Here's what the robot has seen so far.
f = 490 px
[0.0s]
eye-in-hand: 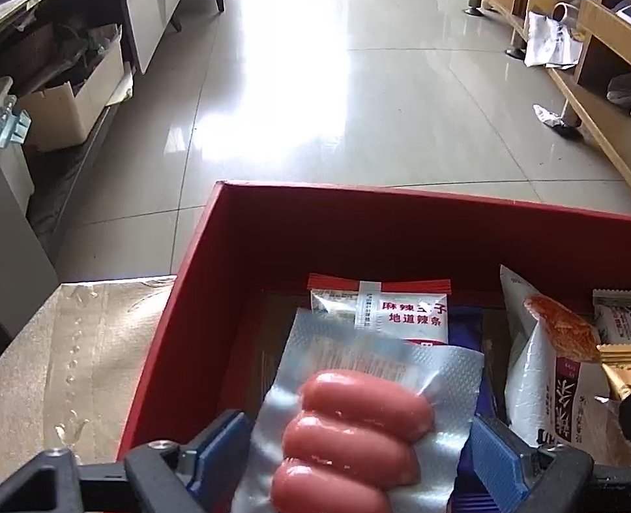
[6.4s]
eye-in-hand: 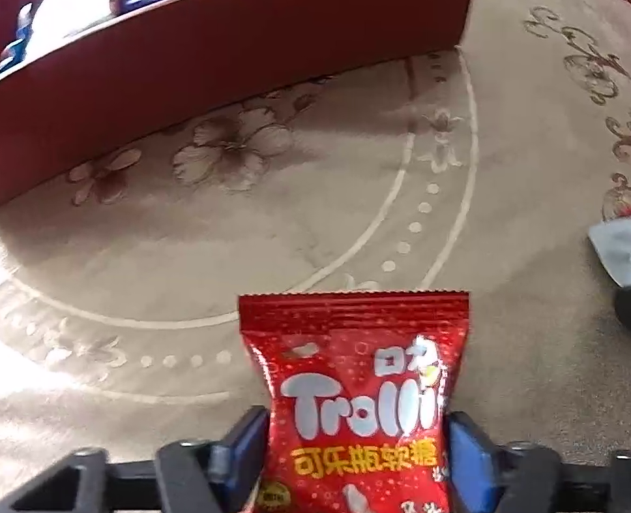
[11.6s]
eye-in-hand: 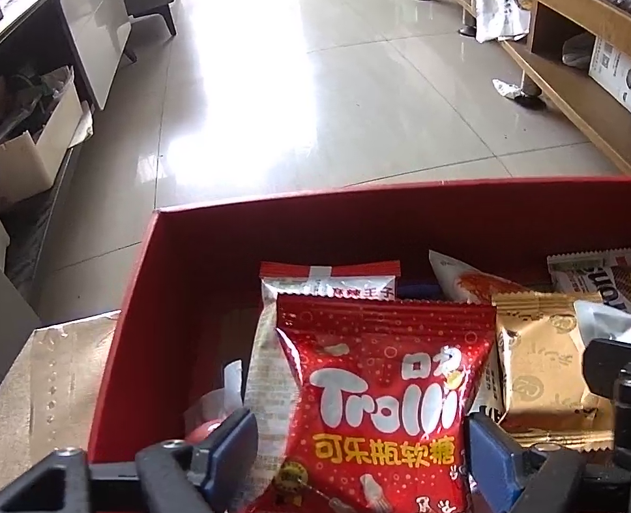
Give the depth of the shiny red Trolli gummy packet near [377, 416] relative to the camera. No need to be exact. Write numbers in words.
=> one hundred forty-three millimetres
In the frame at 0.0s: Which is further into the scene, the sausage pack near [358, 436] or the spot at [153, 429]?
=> the spot at [153, 429]
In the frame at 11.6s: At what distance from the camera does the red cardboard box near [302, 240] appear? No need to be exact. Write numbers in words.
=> two hundred thirty-six millimetres
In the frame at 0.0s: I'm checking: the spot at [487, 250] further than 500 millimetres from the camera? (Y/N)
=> N
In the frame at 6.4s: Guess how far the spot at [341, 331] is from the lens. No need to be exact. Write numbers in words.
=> one hundred fifty-five millimetres
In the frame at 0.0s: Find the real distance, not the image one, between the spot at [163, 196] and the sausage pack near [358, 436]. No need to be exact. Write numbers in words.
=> seven hundred two millimetres
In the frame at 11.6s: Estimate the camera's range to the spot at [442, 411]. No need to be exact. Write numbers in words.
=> one hundred forty-one millimetres
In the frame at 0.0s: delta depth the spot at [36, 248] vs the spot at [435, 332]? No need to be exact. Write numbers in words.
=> two hundred sixty millimetres
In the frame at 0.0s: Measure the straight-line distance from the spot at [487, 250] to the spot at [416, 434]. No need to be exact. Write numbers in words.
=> one hundred twenty-one millimetres
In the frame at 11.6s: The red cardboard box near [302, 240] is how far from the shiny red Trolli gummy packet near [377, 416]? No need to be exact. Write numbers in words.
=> one hundred twelve millimetres
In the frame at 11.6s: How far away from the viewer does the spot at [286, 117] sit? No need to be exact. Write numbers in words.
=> nine hundred forty-seven millimetres
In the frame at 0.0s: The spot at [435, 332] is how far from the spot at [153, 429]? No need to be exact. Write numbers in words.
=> one hundred twelve millimetres
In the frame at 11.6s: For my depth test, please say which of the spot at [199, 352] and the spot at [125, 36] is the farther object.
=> the spot at [125, 36]
